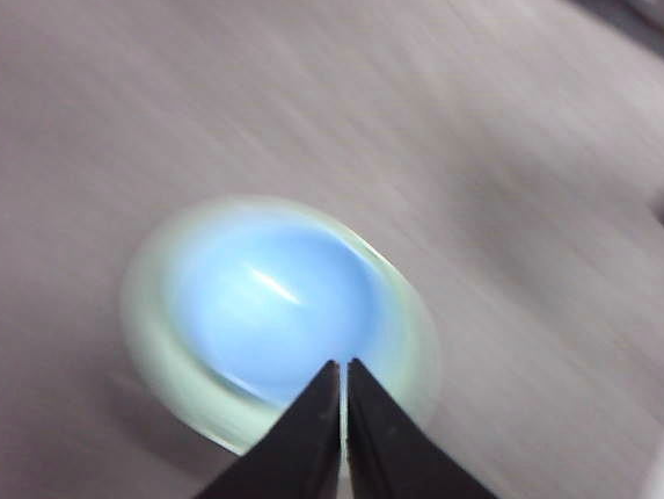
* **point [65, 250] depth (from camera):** 40.7 centimetres
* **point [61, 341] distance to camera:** 36.0 centimetres
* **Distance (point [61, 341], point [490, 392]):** 30.9 centimetres
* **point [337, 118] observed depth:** 57.7 centimetres
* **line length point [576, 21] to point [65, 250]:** 85.1 centimetres
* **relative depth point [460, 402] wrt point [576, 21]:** -47.7 centimetres
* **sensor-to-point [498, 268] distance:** 48.3 centimetres
